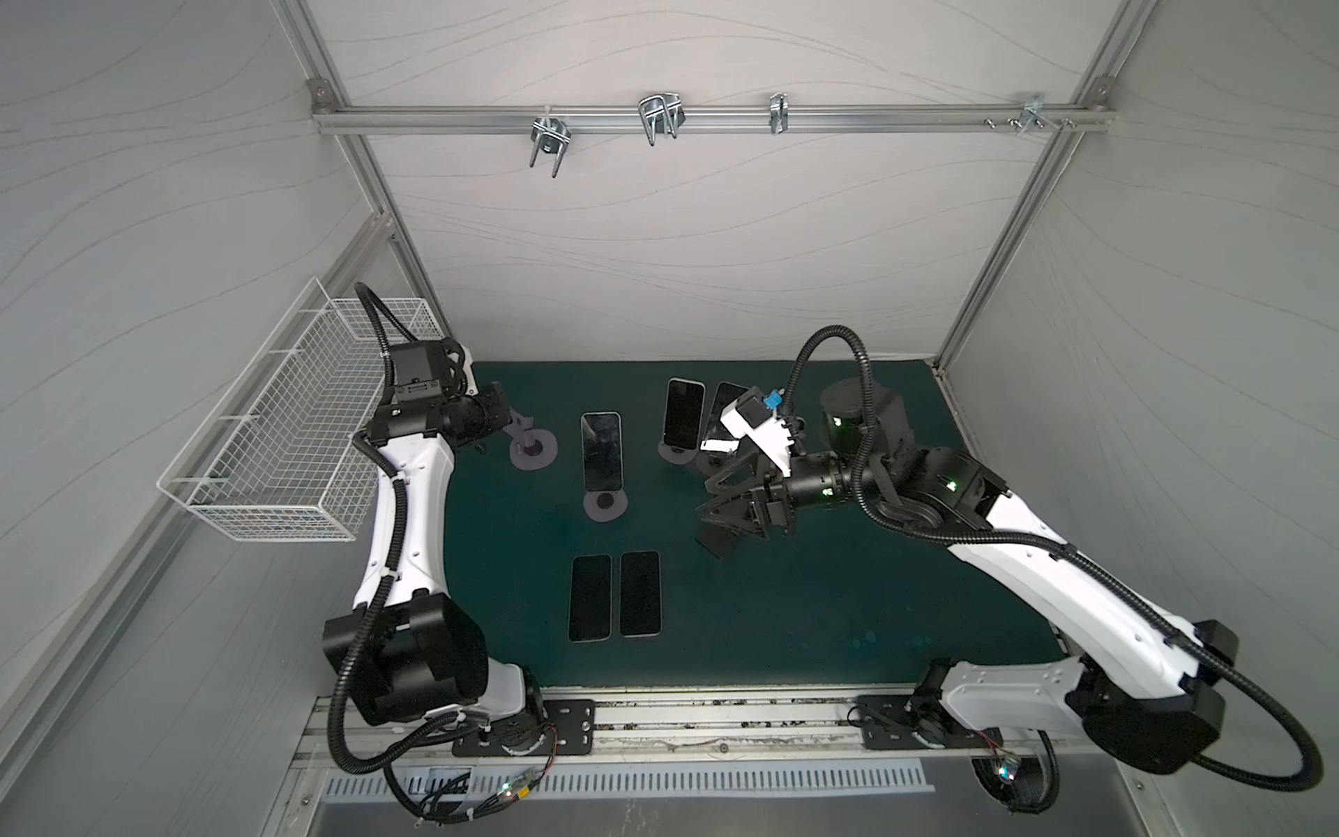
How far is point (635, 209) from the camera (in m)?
0.963
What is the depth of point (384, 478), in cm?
49.2
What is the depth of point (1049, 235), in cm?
94.1
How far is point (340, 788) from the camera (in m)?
0.705
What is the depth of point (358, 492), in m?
0.612
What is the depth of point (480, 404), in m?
0.699
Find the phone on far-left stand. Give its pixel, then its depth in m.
(602, 441), 0.935 m
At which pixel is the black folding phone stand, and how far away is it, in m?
(721, 540), 0.934 m
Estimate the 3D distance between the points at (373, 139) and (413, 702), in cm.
88.4
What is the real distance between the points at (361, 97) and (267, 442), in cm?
57.0
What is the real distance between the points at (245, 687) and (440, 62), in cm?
91.8
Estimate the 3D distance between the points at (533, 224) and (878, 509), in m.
0.841
